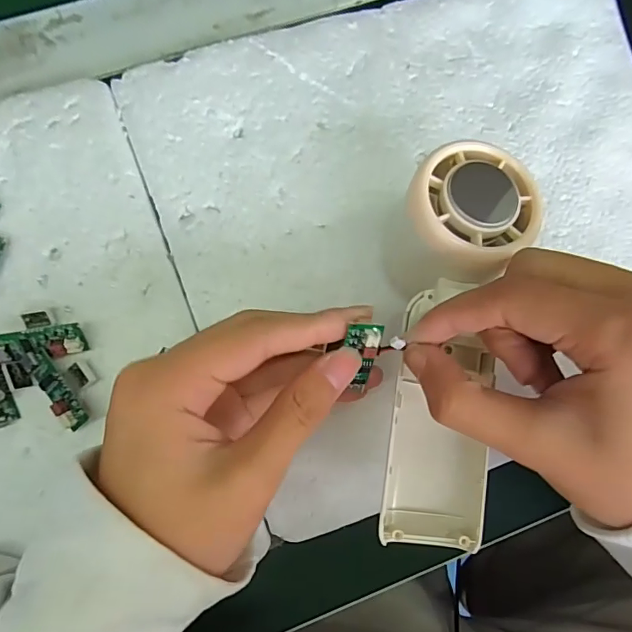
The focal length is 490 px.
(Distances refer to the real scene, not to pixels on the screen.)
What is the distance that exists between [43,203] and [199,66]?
102 mm

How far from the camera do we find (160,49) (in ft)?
0.926

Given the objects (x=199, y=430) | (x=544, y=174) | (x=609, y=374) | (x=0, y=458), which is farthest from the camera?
(x=544, y=174)

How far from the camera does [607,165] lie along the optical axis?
0.263 m

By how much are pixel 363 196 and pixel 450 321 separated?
0.105 metres

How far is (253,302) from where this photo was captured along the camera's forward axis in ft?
0.823

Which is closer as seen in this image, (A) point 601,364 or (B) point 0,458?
(A) point 601,364

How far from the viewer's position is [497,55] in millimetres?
276

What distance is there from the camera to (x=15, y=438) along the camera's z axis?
0.238 metres

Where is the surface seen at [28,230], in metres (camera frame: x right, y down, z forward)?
(-0.133, -0.037, 0.252)

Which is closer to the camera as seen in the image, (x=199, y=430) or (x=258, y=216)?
(x=199, y=430)

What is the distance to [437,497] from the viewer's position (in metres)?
0.195

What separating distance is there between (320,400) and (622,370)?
10.6 centimetres

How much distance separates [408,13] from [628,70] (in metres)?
0.126

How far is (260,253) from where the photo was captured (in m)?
0.253

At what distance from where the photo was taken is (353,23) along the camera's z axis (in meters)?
0.273

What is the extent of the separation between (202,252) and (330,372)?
101mm

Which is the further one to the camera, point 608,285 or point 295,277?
point 295,277

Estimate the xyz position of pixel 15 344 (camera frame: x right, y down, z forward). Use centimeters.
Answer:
(-13.3, 1.5, 23.5)

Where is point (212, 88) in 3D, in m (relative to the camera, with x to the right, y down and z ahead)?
(-0.049, -0.110, 0.265)

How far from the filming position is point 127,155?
0.856 feet

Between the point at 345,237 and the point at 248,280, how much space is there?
54 mm

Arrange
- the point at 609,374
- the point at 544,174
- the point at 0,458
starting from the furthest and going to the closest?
the point at 544,174 → the point at 0,458 → the point at 609,374
